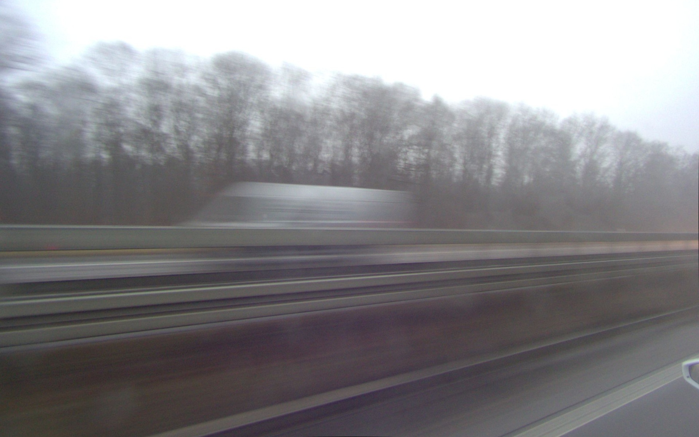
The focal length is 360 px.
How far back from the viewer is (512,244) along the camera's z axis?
5891 millimetres

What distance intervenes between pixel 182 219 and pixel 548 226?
5621 millimetres

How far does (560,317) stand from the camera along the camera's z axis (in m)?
5.00

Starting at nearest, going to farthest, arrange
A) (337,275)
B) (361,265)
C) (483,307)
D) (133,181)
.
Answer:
(133,181) → (337,275) → (361,265) → (483,307)

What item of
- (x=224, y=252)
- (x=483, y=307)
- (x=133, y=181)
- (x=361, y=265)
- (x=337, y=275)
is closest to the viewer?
(x=133, y=181)

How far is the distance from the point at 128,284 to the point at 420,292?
3.10 meters

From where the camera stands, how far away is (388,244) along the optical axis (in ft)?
14.3

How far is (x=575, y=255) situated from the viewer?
7451mm

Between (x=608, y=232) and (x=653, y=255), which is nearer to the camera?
(x=608, y=232)

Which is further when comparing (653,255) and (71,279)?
(653,255)

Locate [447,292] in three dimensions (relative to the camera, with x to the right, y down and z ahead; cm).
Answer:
(130, 94, 488)

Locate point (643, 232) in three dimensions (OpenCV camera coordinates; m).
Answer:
(6.72, 0.25, 8.26)

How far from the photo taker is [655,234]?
325 inches

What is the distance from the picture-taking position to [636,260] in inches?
297

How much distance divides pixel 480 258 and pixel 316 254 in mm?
3418

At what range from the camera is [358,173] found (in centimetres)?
4278

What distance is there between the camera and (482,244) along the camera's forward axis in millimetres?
5284

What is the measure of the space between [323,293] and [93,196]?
2.21 metres

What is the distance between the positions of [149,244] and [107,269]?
14.2 inches

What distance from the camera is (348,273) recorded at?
470 cm

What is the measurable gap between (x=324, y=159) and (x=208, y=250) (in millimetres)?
33509

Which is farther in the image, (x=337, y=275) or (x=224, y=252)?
(x=337, y=275)

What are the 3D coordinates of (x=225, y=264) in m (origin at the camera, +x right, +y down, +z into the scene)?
(-1.37, 0.45, 3.86)
